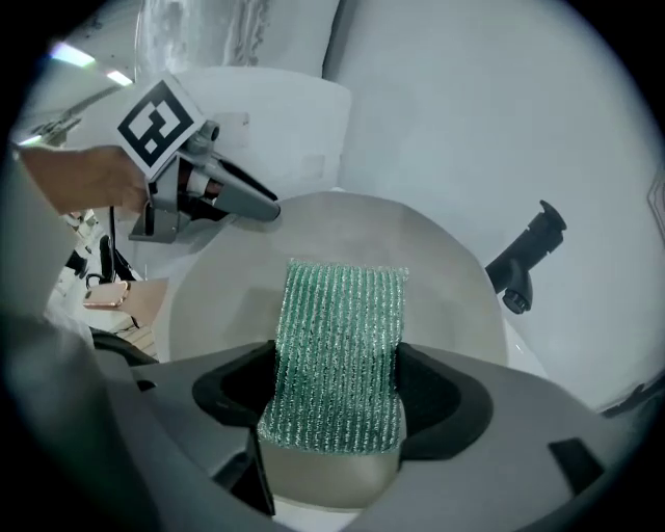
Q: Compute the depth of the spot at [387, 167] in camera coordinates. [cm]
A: Estimated at 29.1 cm.
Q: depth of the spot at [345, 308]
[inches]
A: Roughly 3.5 in.
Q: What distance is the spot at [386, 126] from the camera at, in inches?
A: Roughly 9.8 in.
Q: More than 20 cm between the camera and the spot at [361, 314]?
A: No.
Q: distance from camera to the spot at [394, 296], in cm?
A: About 9.3 cm.
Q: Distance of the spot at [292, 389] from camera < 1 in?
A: No.
